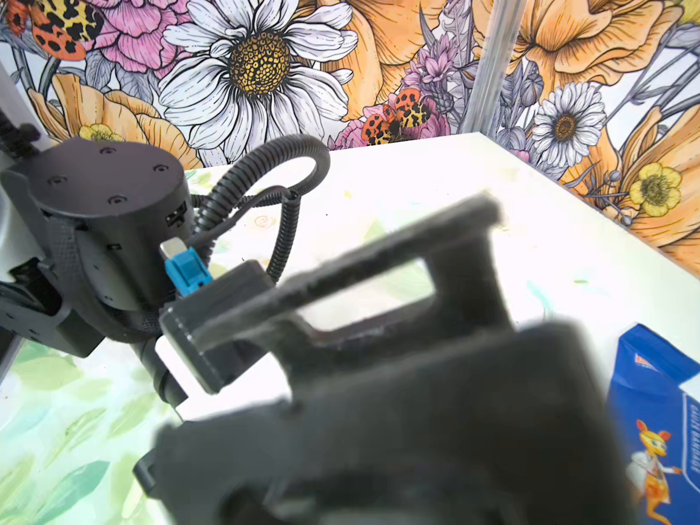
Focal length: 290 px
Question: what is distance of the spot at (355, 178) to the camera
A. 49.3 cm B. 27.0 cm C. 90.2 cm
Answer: A

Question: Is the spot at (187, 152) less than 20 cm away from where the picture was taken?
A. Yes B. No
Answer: B

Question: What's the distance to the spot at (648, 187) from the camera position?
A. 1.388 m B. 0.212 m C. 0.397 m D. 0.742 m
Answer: C

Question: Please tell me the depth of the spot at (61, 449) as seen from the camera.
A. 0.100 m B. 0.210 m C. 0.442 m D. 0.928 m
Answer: B

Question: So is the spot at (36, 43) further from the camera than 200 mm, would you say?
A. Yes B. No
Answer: A

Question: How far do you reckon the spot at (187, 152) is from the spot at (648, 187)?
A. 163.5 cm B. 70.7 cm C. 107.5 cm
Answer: B

